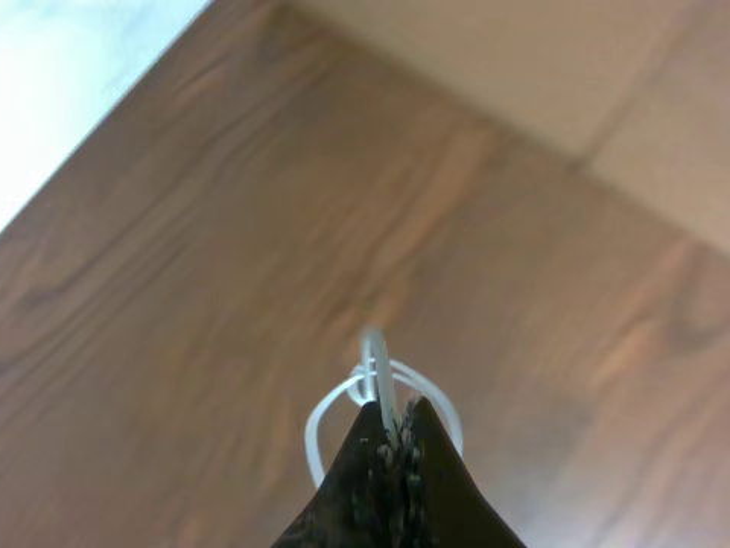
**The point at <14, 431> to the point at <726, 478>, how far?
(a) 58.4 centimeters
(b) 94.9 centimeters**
(a)

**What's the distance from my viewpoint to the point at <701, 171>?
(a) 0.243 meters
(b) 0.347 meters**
(b)

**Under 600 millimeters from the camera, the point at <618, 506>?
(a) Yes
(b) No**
(a)

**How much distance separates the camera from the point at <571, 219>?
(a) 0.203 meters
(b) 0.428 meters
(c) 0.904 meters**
(b)

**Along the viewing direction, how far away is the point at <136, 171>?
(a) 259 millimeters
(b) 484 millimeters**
(b)

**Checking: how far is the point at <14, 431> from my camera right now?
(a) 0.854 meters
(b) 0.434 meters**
(b)

